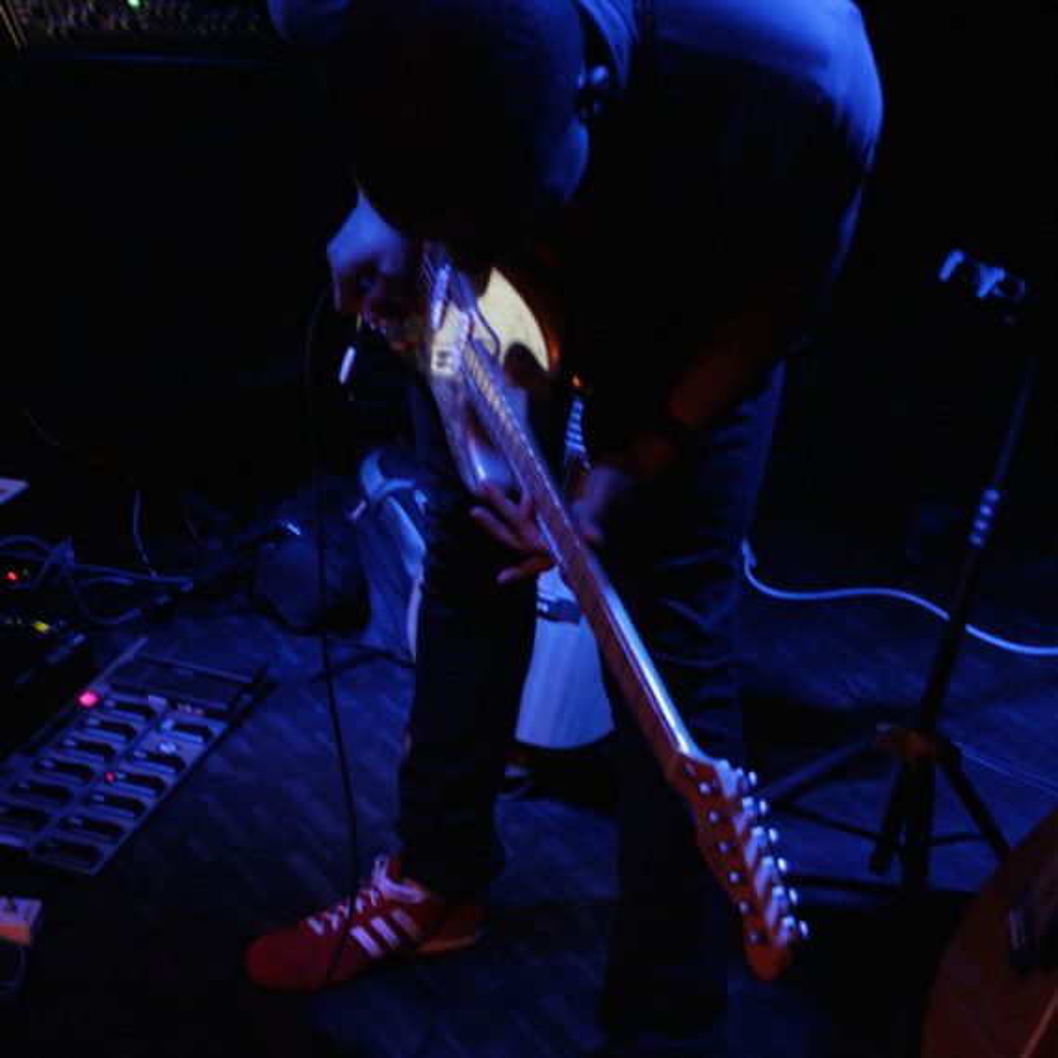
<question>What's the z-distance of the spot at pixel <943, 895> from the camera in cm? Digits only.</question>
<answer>206</answer>
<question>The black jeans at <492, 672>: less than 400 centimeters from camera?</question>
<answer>Yes.</answer>
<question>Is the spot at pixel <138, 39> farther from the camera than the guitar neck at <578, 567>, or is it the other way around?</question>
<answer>spot at pixel <138, 39></answer>
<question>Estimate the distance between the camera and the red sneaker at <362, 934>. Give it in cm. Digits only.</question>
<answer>187</answer>
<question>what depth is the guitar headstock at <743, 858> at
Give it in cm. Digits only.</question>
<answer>130</answer>
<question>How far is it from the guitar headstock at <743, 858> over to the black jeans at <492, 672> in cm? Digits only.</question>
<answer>54</answer>
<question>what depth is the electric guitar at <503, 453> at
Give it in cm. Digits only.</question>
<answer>158</answer>
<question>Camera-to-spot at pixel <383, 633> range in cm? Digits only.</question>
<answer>259</answer>
